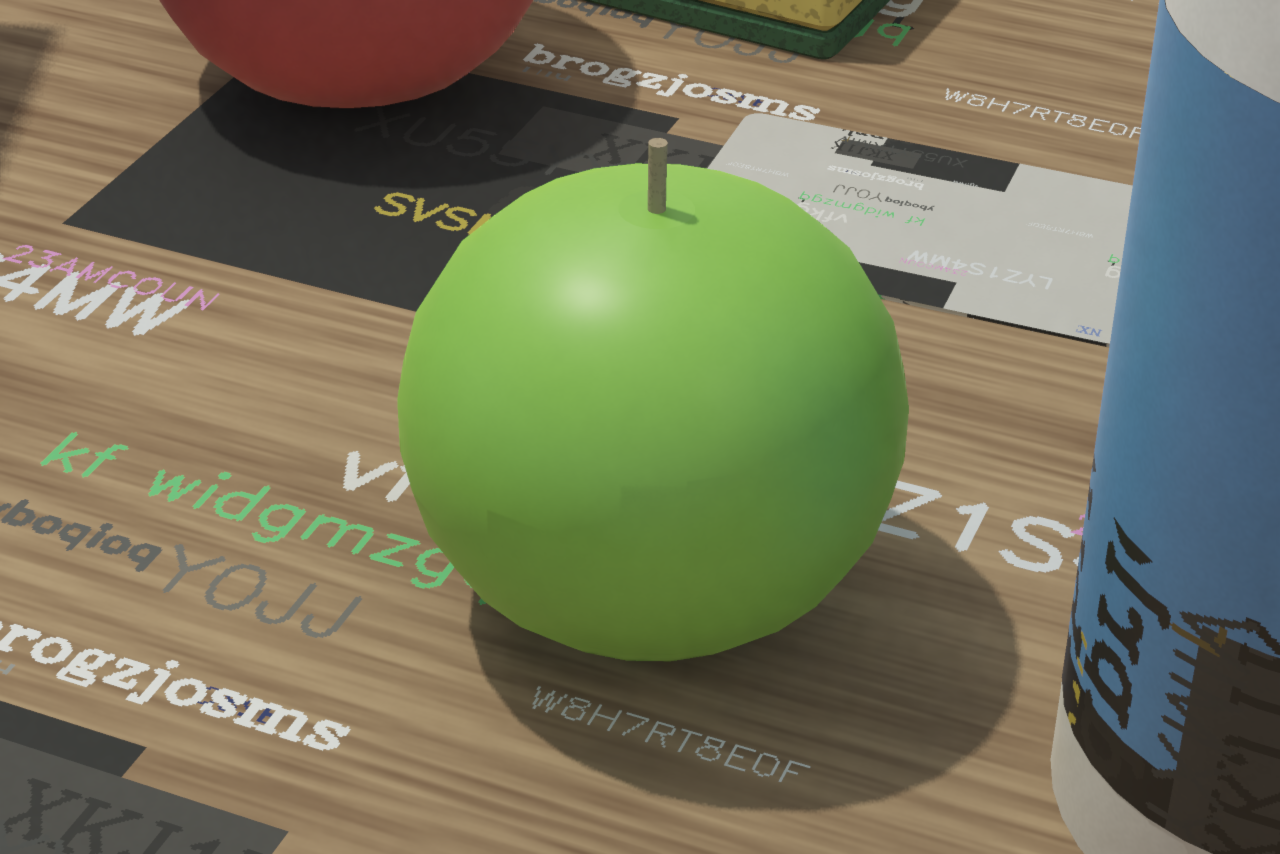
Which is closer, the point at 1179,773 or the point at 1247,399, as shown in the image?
the point at 1247,399

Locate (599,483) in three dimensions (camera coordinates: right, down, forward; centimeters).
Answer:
(-0.5, 0.7, 32.9)

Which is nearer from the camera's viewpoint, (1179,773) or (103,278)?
(1179,773)

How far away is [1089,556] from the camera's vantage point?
32.3 centimetres

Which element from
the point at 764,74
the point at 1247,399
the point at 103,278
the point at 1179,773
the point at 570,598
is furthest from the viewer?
the point at 764,74

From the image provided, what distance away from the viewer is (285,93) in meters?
0.482

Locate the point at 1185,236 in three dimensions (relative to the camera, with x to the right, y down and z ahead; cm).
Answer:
(6.0, -2.1, 28.2)

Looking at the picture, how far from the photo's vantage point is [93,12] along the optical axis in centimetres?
53.3

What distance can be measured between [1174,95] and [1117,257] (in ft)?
0.595

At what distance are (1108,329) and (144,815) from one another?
0.189 m

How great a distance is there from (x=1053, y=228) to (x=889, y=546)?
0.100 meters

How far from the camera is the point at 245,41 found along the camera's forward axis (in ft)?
1.537

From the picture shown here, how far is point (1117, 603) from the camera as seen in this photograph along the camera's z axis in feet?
1.033

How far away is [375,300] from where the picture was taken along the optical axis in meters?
0.445

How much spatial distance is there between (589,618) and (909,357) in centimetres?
11.2

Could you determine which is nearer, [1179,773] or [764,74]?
[1179,773]

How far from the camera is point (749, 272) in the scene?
336 mm

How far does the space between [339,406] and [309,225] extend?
58 millimetres

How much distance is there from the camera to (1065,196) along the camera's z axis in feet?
1.560

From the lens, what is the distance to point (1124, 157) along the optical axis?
1.605 feet

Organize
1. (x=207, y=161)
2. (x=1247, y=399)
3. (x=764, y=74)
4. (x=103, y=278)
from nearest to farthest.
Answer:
(x=1247, y=399) < (x=103, y=278) < (x=207, y=161) < (x=764, y=74)

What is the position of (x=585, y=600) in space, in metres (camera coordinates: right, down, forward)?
(-0.007, 0.023, 0.339)

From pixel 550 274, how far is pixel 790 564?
50 mm
